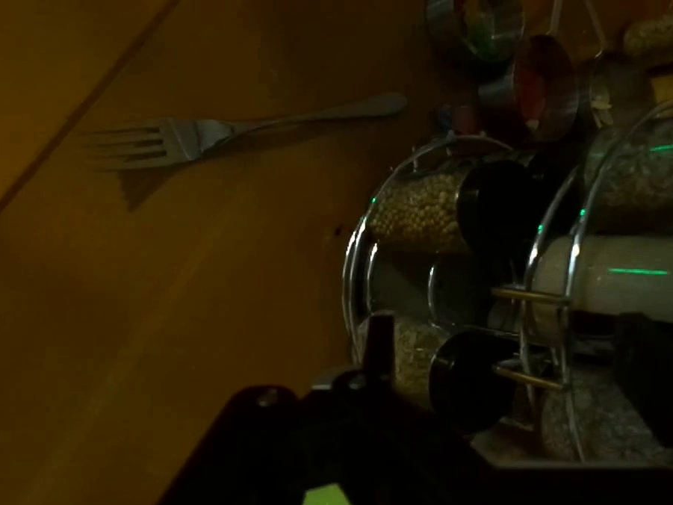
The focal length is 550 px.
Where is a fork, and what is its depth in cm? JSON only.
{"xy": [163, 140], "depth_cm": 25.8}
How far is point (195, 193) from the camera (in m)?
0.270
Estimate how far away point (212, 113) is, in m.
0.272
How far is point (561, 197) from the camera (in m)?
0.215
